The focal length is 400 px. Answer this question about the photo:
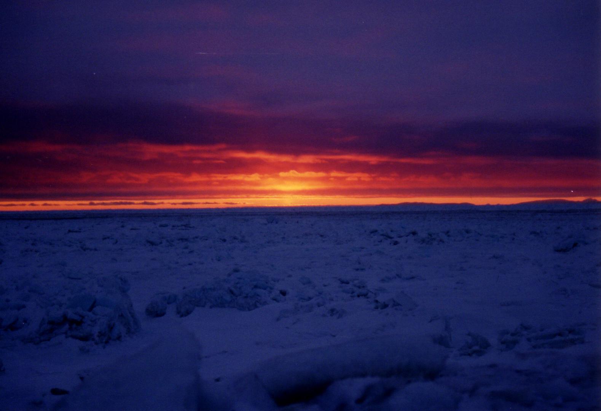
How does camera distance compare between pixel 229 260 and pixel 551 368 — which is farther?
pixel 229 260

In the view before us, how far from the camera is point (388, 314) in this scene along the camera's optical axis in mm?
3982

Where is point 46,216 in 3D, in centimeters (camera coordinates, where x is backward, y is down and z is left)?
(-2142, 60, 1360)

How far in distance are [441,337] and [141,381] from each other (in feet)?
7.30

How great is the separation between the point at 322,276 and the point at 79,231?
9.63 meters

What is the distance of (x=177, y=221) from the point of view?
1673cm

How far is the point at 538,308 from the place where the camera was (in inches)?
158

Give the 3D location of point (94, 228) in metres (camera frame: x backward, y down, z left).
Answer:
(-13.24, 0.77, 6.80)

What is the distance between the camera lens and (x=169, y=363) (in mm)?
2934

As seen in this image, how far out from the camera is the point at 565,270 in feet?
18.8

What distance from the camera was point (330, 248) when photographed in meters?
8.54

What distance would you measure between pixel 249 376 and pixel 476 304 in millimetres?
2650

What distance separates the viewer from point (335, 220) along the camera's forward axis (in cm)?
1670

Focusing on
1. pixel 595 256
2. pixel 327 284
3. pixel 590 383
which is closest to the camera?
pixel 590 383

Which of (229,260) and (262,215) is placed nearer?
(229,260)

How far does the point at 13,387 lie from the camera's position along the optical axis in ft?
9.01

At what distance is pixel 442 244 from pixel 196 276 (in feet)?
16.8

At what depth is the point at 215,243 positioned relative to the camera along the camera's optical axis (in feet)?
30.9

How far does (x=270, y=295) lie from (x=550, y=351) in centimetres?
293

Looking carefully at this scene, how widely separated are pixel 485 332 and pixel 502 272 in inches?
110

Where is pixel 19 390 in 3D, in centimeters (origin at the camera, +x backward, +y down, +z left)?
(-271, 125, 190)

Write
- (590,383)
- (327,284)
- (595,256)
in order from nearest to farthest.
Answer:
(590,383) → (327,284) → (595,256)
